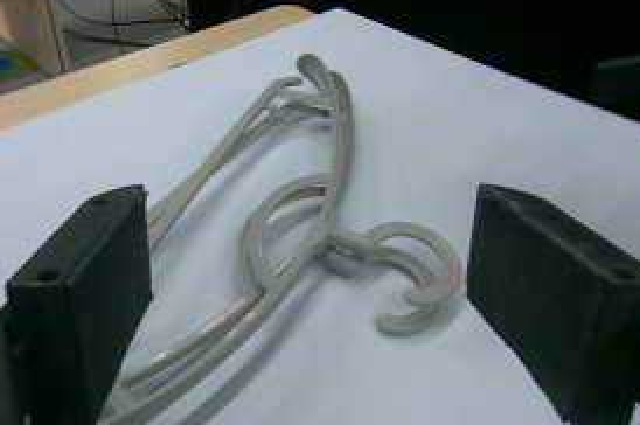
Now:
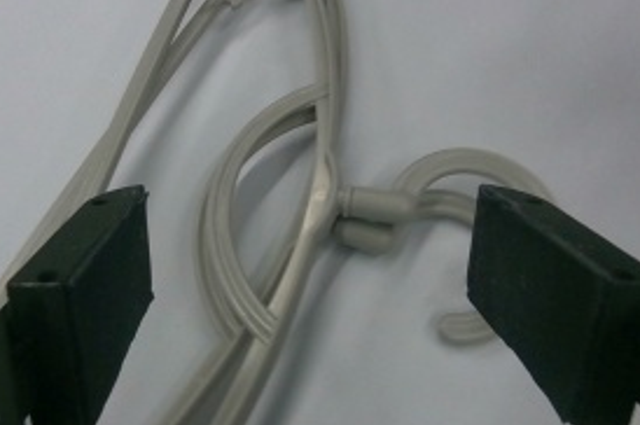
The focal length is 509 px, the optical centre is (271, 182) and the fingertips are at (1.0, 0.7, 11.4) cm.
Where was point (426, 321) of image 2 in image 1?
[372, 319]
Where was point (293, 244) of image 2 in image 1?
[297, 252]
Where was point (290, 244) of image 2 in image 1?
[296, 252]
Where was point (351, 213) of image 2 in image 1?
[337, 244]
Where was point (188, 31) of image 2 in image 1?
[254, 130]
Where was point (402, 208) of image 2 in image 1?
[369, 246]
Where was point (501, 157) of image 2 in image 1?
[438, 236]
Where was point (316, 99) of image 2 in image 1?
[328, 181]
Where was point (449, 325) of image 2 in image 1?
[386, 321]
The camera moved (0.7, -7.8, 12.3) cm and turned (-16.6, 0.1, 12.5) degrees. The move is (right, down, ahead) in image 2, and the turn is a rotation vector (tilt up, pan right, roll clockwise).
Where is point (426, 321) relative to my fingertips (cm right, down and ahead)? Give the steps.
In image 1: (372, 319)
Lens distortion: small
With the camera's turn undone = (372, 319) rotated by (16.6, -0.1, -12.5) degrees = (379, 145)
Disparity in y = 145 - 321 = -176 px
Pixels from centre = 145 - 182 = -37 px
Depth = (focal length * move down - pixels from centre * move ahead) / disparity = (509 * (-7.8) - (-37) * 12.3) / (-176) = (-3970.2 - (-455.1)) / (-176) = -3515.1 / (-176) = 20.0 cm
Right of the camera = (x - centre x) * depth / focal length = (426 - 271) * 20.0 / 509 = 6.1 cm
Down from the camera = (y - centre y) * depth / focal length = (321 - 182) * 20.0 / 509 = 5.5 cm
From the fingertips = (right, down, depth) - fingertips = (6.1, 5.5, 20.0) - (1.0, 0.7, 11.4) = (5.1, 4.8, 8.6) cm
If I closed now, would that point be between the fingertips? no
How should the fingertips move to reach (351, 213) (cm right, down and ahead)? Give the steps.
In image 1: (337, 244)
Lens distortion: small
With the camera's turn undone = (337, 244) rotated by (16.6, -0.1, -12.5) degrees = (333, 81)
Disparity in y = 81 - 213 = -132 px
Pixels from centre = 81 - 182 = -101 px
Depth = (focal length * move down - pixels from centre * move ahead) / disparity = (509 * (-7.8) - (-101) * 12.3) / (-132) = (-3970.2 - (-1242.3)) / (-132) = -2727.9 / (-132) = 20.7 cm
Right of the camera = (x - centre x) * depth / focal length = (351 - 271) * 20.7 / 509 = 3.3 cm
Down from the camera = (y - centre y) * depth / focal length = (213 - 182) * 20.7 / 509 = 1.3 cm
From the fingertips = (right, down, depth) - fingertips = (3.3, 1.3, 20.7) - (1.0, 0.7, 11.4) = (2.3, 0.6, 9.3) cm
If I closed now, would that point be between the fingertips? no
